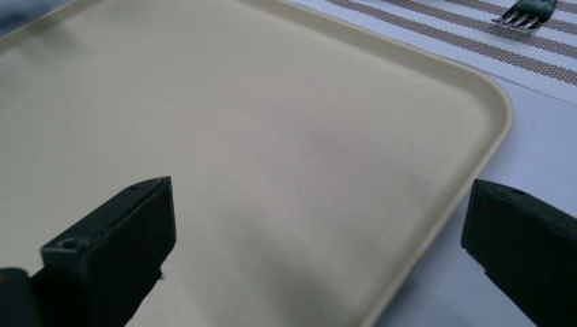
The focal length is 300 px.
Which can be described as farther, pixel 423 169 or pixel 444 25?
pixel 444 25

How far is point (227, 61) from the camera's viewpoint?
0.217 m

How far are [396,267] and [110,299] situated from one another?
0.343 ft

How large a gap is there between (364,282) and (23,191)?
204 mm

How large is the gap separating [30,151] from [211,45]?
146 millimetres

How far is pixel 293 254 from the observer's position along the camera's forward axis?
0.134m

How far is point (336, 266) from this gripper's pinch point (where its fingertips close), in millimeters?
43

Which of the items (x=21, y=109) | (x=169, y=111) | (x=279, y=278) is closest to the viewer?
(x=279, y=278)

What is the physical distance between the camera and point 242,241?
0.141 m

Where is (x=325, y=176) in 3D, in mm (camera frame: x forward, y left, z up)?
(152, -19, -7)

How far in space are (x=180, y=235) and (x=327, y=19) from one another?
173 millimetres

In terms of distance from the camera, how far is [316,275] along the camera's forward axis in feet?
0.416

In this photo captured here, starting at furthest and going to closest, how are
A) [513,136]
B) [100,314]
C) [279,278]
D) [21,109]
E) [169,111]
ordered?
[21,109], [169,111], [513,136], [279,278], [100,314]

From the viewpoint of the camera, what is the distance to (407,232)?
131 mm

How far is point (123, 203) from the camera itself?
2.75 inches

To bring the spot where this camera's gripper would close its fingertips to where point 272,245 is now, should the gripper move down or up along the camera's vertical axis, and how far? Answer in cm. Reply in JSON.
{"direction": "down", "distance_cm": 3.2}

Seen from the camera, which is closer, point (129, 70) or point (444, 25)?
point (444, 25)

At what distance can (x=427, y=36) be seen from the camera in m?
0.204

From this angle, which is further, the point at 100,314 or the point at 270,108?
the point at 270,108

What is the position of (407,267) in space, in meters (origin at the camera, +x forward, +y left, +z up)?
(0.117, -0.048, -0.042)

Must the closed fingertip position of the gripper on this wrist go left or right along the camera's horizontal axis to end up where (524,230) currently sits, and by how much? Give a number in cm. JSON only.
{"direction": "right", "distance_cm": 4.2}

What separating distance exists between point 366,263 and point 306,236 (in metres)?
0.029

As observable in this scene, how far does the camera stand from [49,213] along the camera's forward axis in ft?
0.549

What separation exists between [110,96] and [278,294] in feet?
0.621

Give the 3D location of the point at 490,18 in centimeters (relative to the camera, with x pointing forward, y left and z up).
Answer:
(20.5, -14.1, 10.1)

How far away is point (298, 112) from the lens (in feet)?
0.588

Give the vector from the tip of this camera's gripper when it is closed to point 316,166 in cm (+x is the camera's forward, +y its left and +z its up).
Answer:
(4.4, -0.6, 0.5)
